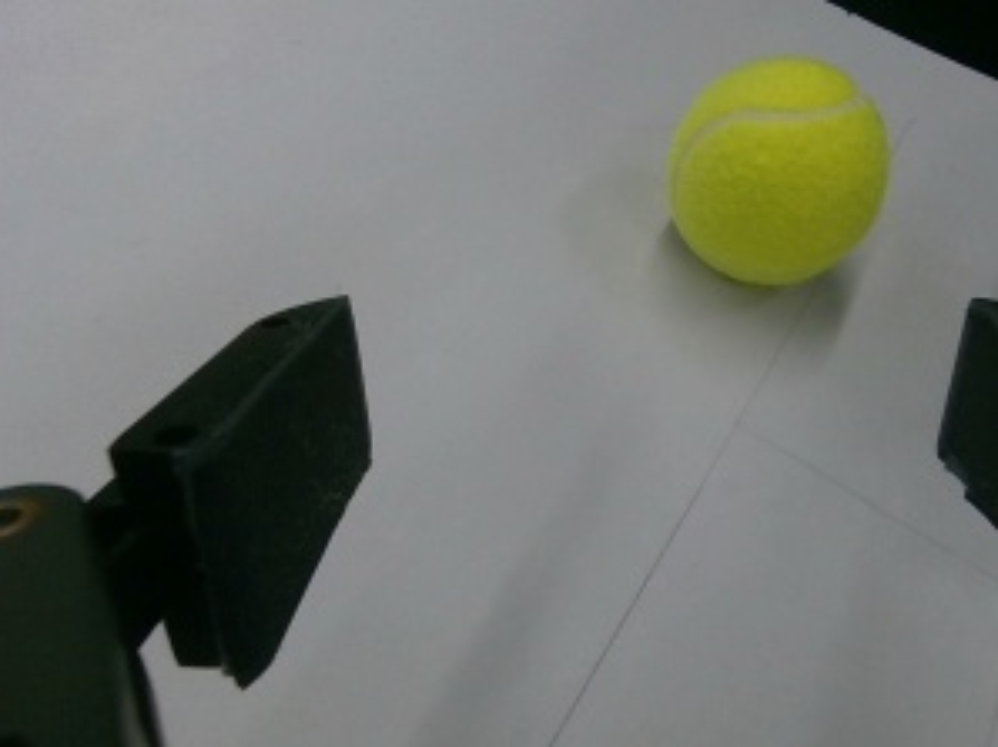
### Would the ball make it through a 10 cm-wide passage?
yep

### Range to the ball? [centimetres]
19.7 cm

